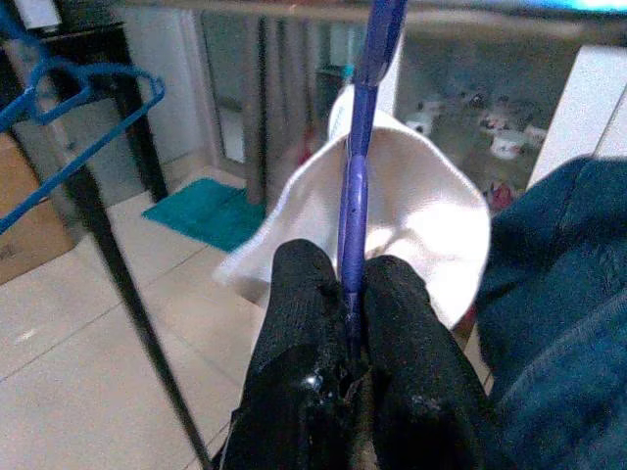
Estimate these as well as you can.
Depth to the surface at (251, 50), please. 1050 mm
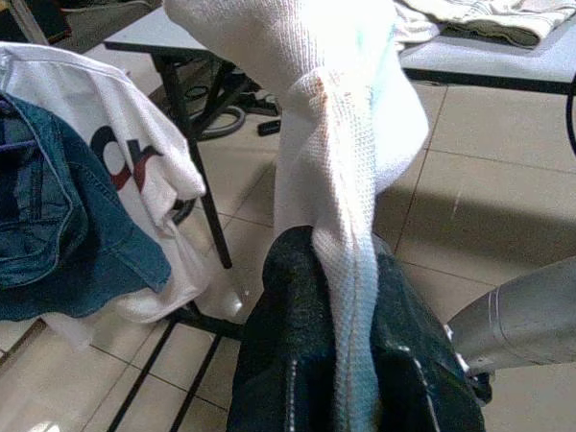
Depth to the surface at (113, 150), please. 554 mm
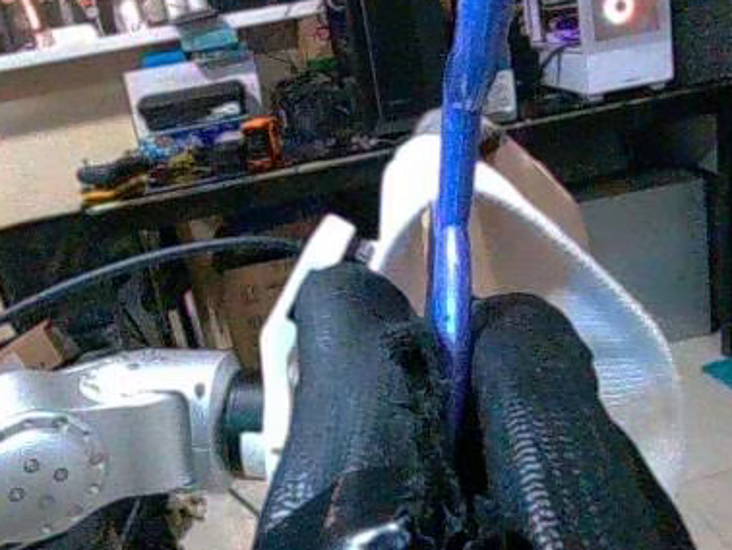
Depth to the surface at (669, 521), please. 64 mm
